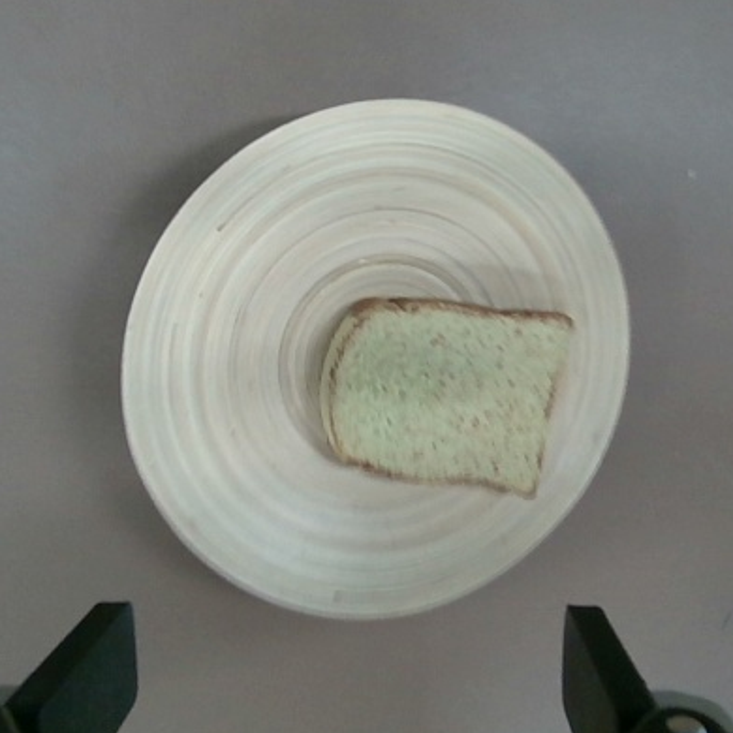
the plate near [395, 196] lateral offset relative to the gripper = right 1 cm
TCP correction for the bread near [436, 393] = right 4 cm and up 3 cm
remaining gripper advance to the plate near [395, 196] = 26 cm
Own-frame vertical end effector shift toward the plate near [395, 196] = up
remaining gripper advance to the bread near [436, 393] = 28 cm
